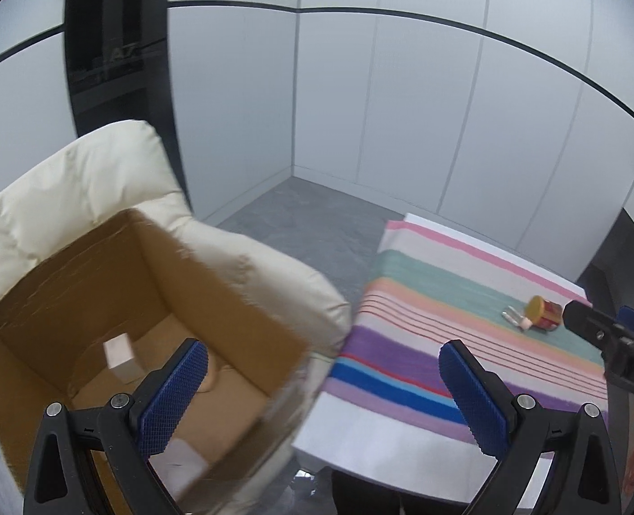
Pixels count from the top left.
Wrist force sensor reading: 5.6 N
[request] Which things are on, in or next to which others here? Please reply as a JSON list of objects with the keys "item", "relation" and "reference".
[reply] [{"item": "striped cloth", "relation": "on", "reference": "white table"}, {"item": "small white block-like object", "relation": "in", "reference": "cardboard box"}, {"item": "cardboard box", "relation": "on", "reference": "cream padded seat"}, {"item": "small red and yellow object", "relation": "on", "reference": "striped cloth"}]
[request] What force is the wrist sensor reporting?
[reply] 5.6 N
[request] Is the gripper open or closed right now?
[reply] The gripper is open.
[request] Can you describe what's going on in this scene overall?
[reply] A robot gripper with blue pads is held over a room with grey flooring and pale panelled walls. On the left, an open cardboard box with a few pale items inside rests on a cream padded seat. On the right is a white table with a multicoloured striped cloth and a couple of small objects on it.
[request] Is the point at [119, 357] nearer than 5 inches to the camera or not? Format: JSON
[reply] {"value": false}
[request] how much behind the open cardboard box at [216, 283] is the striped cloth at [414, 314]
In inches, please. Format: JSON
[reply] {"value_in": 7.5}
